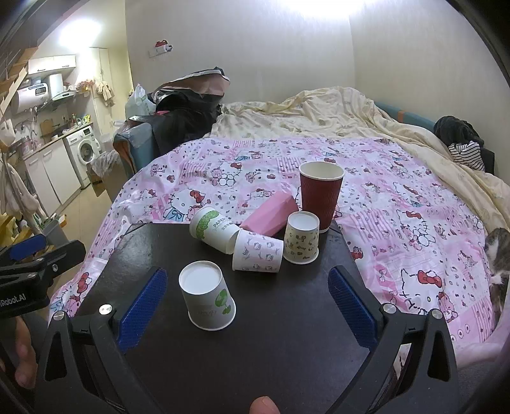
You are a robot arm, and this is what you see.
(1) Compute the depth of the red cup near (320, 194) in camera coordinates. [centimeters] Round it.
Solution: Roughly 32 centimeters.
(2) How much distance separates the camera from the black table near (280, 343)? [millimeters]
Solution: 209 millimeters, roughly.
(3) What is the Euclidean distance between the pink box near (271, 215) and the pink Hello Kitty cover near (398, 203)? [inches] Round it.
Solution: 14 inches
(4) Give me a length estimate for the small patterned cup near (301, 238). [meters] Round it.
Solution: I'd put the small patterned cup near (301, 238) at 0.09 meters.
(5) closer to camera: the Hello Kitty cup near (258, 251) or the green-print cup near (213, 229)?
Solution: Should be the Hello Kitty cup.
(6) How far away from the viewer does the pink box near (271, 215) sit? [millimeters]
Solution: The depth is 357 millimeters.
